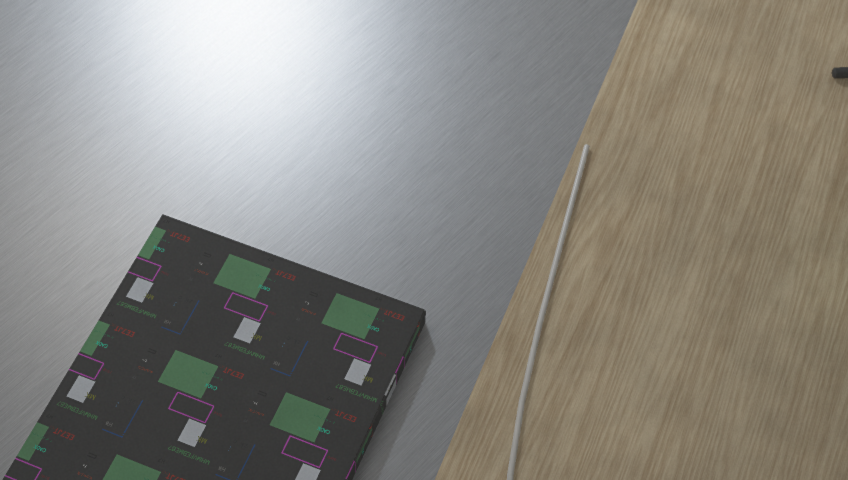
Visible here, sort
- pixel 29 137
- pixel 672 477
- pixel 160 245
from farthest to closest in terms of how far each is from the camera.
pixel 29 137 → pixel 160 245 → pixel 672 477

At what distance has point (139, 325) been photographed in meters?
0.800

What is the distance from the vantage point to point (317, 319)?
31.65 inches

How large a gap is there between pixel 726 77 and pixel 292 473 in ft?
1.243

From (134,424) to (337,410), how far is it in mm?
108

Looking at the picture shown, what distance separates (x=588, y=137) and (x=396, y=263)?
0.485ft

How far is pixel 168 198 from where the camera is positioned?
862mm

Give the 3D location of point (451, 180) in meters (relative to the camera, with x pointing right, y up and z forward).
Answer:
(0.017, 0.036, 0.872)

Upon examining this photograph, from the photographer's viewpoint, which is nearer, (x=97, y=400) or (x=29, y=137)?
(x=97, y=400)

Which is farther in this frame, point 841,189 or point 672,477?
point 841,189

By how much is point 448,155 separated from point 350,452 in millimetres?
210

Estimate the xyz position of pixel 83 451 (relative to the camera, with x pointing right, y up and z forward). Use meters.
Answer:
(-0.179, -0.111, 0.760)

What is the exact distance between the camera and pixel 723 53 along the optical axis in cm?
92.5

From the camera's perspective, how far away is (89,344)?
794mm

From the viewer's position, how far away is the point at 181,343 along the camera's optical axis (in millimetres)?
795

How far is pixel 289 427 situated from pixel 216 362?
5.7 centimetres

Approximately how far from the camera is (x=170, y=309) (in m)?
0.806

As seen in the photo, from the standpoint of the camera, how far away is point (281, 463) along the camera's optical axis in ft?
2.488

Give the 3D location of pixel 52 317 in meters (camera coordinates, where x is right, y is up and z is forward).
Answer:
(-0.210, -0.044, 0.818)

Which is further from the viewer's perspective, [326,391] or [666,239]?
[666,239]

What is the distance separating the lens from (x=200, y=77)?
910mm

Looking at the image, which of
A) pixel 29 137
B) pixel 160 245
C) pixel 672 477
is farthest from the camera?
pixel 29 137

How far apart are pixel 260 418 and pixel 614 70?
0.325 m
